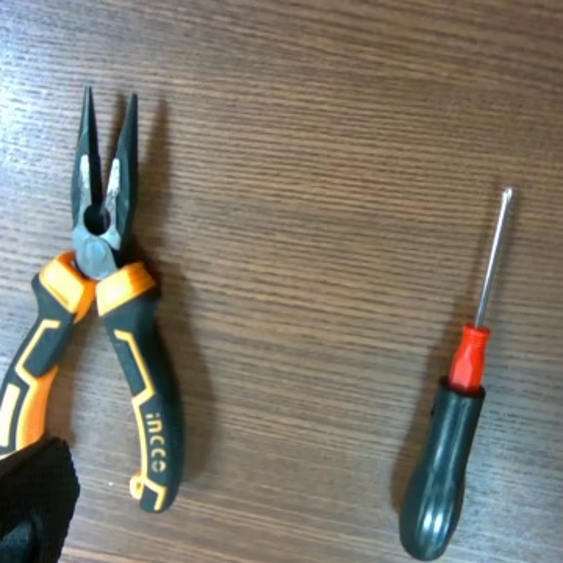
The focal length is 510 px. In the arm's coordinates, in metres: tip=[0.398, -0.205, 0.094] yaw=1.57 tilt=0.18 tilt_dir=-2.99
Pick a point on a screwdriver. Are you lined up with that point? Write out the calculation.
Screwdriver: at (432, 498)
Going straight down, the gripper lands at: (331, 304)
Error right in the picture ≈ 0.040 m
Error up in the picture ≈ -0.070 m
Picture right, in the arm's axes = (cos(yaw), sin(yaw)) = (cos(1.57), sin(1.57)) = (0.001, 1.000)
Picture up, in the arm's axes = (-sin(yaw), cos(yaw)) = (-1.000, 0.001)
Move = error right × picture right + error up × picture up = 0.040 × (0.001, 1.000) + (-0.070) × (-1.000, 0.001) = (0.070, 0.040) m
Target = tip + move = (0.398, -0.205) + (0.070, 0.040) = (0.468, -0.165) m
Length of the move = √(0.070² + 0.040²) = 0.081 m
Lined up (within 0.02 m)? 0.081 ≥ 0.02, so no
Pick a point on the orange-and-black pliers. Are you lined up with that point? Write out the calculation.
Orange-and-black pliers: at (85, 276)
Going straight down, the gripper lands at: (331, 304)
Error right in the picture ≈ -0.090 m
Error up in the picture ≈ 0.013 m
Picture right, in the arm's axes = (cos(yaw), sin(yaw)) = (cos(1.57), sin(1.57)) = (0.001, 1.000)
Picture up, in the arm's axes = (-sin(yaw), cos(yaw)) = (-1.000, 0.001)
Move = error right × picture right + error up × picture up = -0.090 × (0.001, 1.000) + 0.013 × (-1.000, 0.001) = (-0.013, -0.090) m
Target = tip + move = (0.398, -0.205) + (-0.013, -0.090) = (0.385, -0.295) m
Length of the move = √((-0.013)² + (-0.090)²) = 0.091 m
Lined up (within 0.02 m)? 0.091 ≥ 0.02, so no
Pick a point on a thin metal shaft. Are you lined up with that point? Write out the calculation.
Thin metal shaft: at (509, 193)
Going straight down, the gripper lands at: (331, 304)
Error right in the picture ≈ 0.064 m
Error up in the picture ≈ 0.043 m
Picture right, in the arm's axes = (cos(yaw), sin(yaw)) = (cos(1.57), sin(1.57)) = (0.001, 1.000)
Picture up, in the arm's axes = (-sin(yaw), cos(yaw)) = (-1.000, 0.001)
Move = error right × picture right + error up × picture up = 0.064 × (0.001, 1.000) + 0.043 × (-1.000, 0.001) = (-0.043, 0.064) m
Target = tip + move = (0.398, -0.205) + (-0.043, 0.064) = (0.355, -0.141) m
Length of the move = √((-0.043)² + 0.064²) = 0.077 m
Lined up (within 0.02 m)? 0.077 ≥ 0.02, so no
